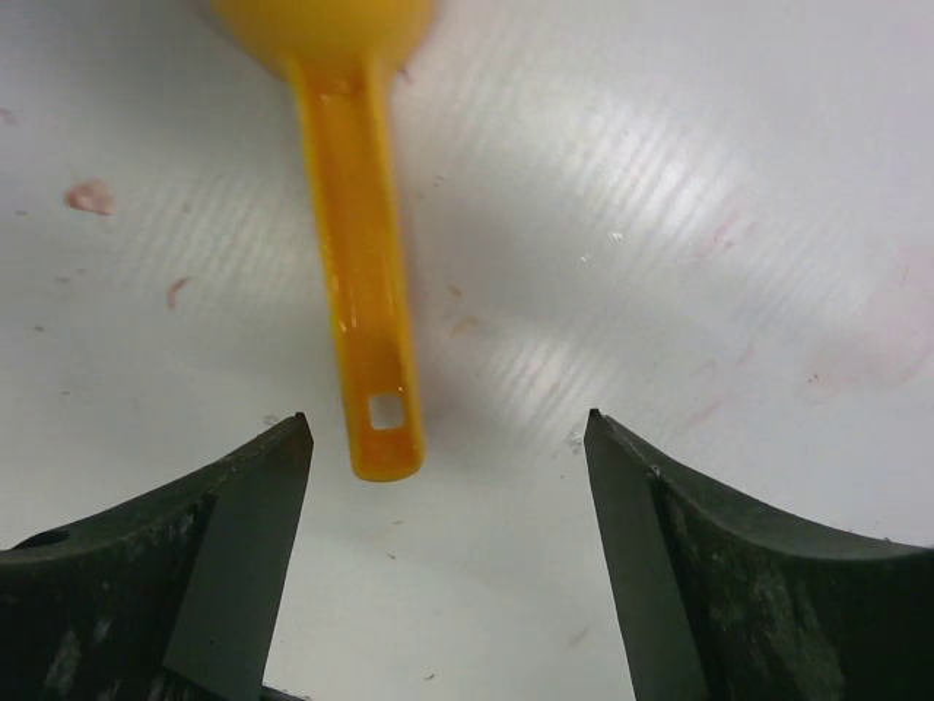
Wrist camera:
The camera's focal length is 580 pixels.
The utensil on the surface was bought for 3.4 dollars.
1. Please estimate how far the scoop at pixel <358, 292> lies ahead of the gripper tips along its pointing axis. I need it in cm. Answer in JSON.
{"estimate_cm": 4.2}
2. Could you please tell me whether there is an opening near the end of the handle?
Yes, there is a small squarish opening near the end of the handle.
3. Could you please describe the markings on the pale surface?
Scattered reddish and brown smudges
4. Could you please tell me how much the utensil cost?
3.4 dollars
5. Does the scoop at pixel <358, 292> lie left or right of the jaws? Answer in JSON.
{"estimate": "left"}
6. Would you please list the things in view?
Yellow-orange utensil, dark gripper fingers, stained pale surface
